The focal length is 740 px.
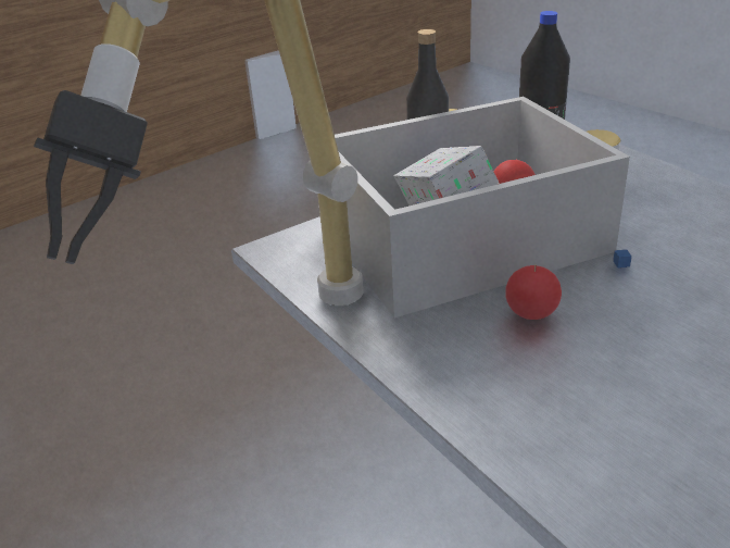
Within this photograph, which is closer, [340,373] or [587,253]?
[587,253]

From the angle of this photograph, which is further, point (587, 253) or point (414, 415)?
point (587, 253)

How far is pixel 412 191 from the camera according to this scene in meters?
1.166

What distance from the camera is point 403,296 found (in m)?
1.076

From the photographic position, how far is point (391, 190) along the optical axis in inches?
52.12

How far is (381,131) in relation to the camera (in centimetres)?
125.7

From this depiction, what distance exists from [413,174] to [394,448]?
119.4 centimetres

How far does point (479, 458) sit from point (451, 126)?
2.145 ft

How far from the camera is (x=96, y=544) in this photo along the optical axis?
1932 mm

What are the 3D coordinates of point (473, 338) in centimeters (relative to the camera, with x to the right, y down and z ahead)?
(15.2, 9.1, 103.8)

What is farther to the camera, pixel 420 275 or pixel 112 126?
pixel 420 275

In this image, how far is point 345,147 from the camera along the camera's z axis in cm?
124.7

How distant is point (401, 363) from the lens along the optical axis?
100.3 cm

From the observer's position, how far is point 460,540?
185.7 centimetres

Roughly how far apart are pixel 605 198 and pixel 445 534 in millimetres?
1086

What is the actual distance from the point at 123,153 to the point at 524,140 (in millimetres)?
789

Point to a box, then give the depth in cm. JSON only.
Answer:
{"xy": [445, 174], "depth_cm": 106.3}

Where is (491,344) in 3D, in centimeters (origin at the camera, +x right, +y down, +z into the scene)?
(17.6, 9.7, 102.5)

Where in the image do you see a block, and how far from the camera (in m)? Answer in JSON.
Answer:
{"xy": [621, 258], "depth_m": 1.154}
